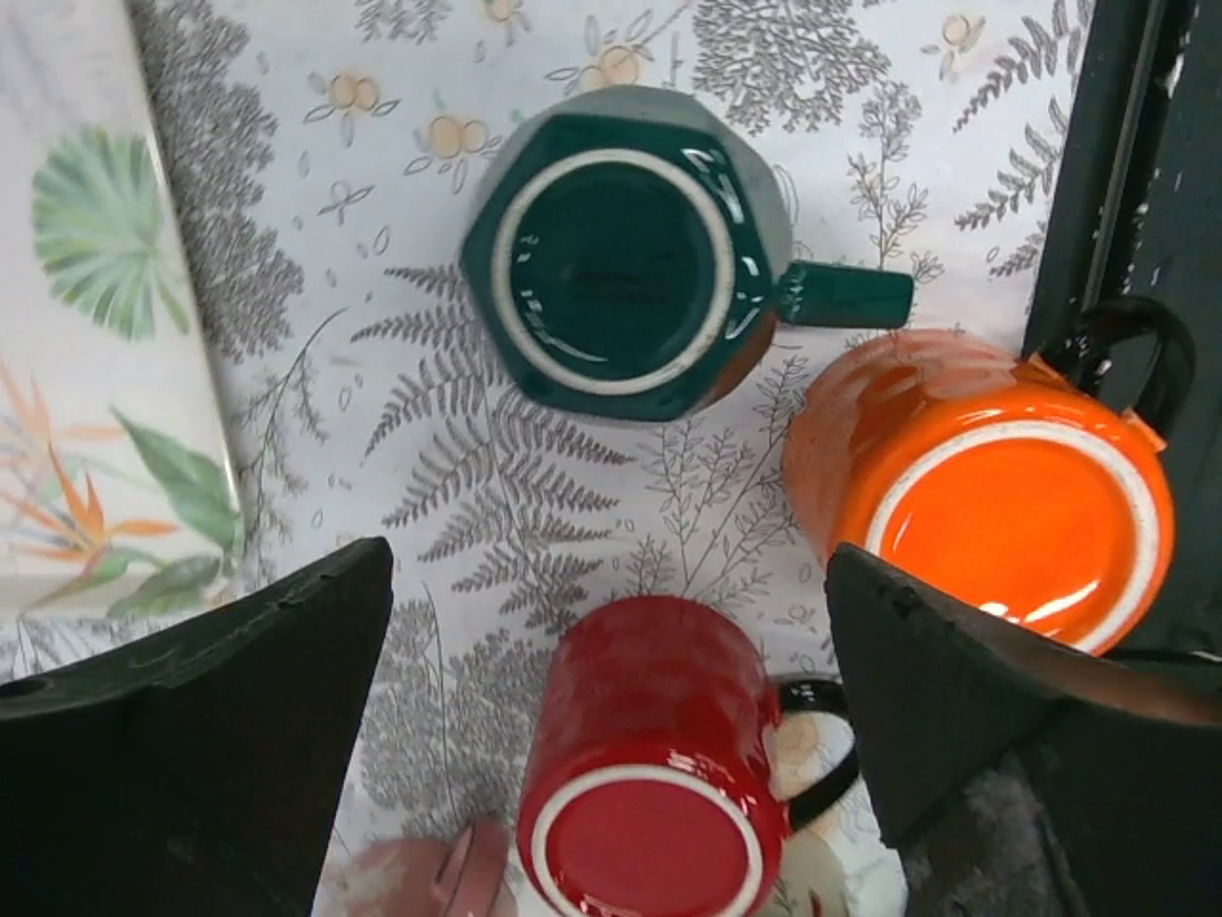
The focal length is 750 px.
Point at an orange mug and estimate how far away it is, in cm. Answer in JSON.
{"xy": [965, 463], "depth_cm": 17.6}
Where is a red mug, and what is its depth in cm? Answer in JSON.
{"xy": [652, 816], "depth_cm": 21.7}
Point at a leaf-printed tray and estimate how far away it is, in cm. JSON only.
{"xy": [121, 524], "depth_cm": 29.8}
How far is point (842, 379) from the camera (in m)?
0.238
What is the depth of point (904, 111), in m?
0.230
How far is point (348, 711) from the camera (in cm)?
12.6
